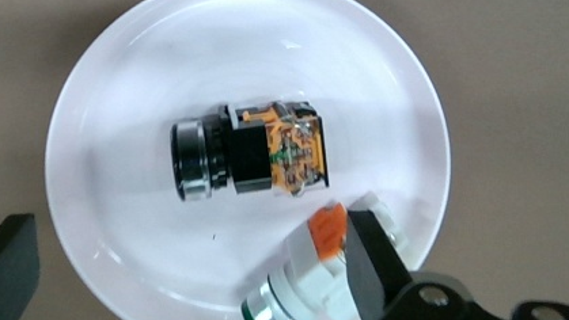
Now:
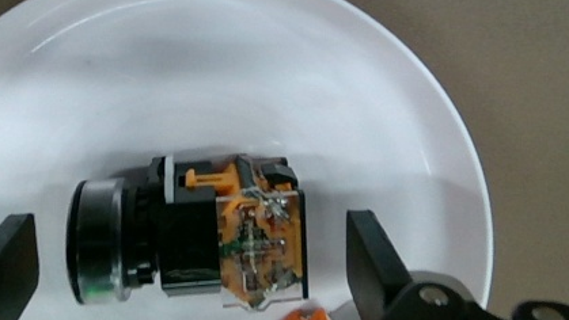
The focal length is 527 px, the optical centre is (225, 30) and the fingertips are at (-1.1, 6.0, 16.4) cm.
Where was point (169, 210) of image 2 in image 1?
[235, 134]
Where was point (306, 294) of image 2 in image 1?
[327, 184]
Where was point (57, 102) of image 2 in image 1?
[151, 74]
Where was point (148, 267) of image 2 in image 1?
[225, 174]
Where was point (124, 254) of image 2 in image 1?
[209, 165]
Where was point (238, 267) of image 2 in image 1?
[282, 169]
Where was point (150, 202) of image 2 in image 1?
[221, 132]
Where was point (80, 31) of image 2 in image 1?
[164, 26]
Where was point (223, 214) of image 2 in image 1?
[270, 135]
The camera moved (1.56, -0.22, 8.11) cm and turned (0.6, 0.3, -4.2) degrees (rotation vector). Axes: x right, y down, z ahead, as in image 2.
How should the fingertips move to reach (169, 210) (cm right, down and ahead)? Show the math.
Same point in image 1: (235, 134)
Lens distortion: small
Corrected for the turn = (235, 134) rotated by (-0.6, -0.3, 4.2) degrees = (224, 140)
Disparity in y = 140 - 210 = -70 px
Pixels from centre = 140 - 30 = 110 px
Depth = (focal length * move down - pixels from centre * move ahead) / disparity = (527 * (-0.22) - 110 * 8.11) / (-70) = (-115.94 - 892.1) / (-70) = -1008.04 / (-70) = 14.4 cm
Right of the camera = (x - centre x) * depth / focal length = (169 - 225) * 14.4 / 527 = -1.5 cm
Down from the camera = (y - centre y) * depth / focal length = (210 - 30) * 14.4 / 527 = 4.9 cm
Offset = (right, down, depth) - fingertips = (-1.5, 4.9, 14.4) - (-1.1, 6.0, 16.4) = (-0.4, -1.1, -2.0) cm
Would the fingertips close on that exact spot? maybe
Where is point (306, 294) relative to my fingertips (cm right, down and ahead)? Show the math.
Same point in image 1: (327, 184)
Lens distortion: small
Corrected for the turn = (327, 184) rotated by (-0.6, -0.3, 4.2) degrees = (313, 197)
Disparity in y = 197 - 294 = -97 px
Pixels from centre = 197 - 30 = 167 px
Depth = (focal length * move down - pixels from centre * move ahead) / disparity = (527 * (-0.22) - 167 * 8.11) / (-97) = (-115.94 - 1354.37) / (-97) = -1470.31 / (-97) = 15.2 cm
Right of the camera = (x - centre x) * depth / focal length = (306 - 225) * 15.2 / 527 = 2.3 cm
Down from the camera = (y - centre y) * depth / focal length = (294 - 30) * 15.2 / 527 = 7.6 cm
Offset = (right, down, depth) - fingertips = (2.3, 7.6, 15.2) - (-1.1, 6.0, 16.4) = (3.4, 1.6, -1.2) cm
Would the fingertips close on that exact spot? maybe
